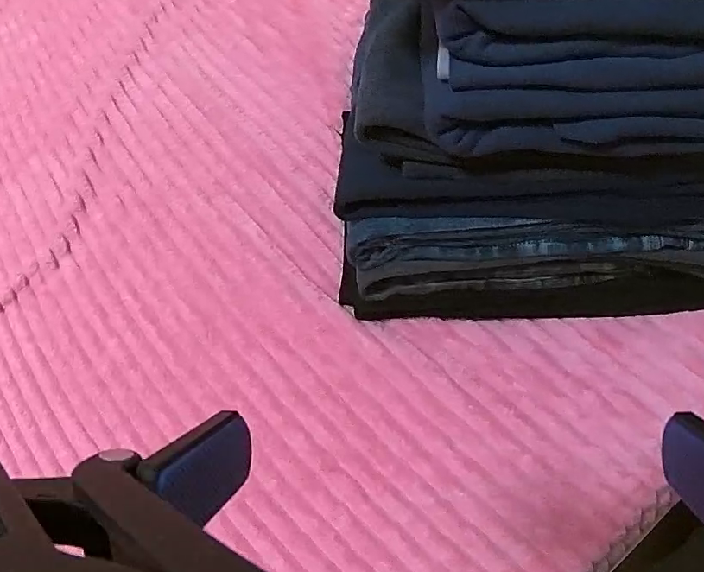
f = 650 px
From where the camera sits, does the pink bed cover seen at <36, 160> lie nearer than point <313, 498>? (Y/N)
N
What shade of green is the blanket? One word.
Pink
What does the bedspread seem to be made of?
Soft, plush fabric
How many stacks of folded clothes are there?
One stack
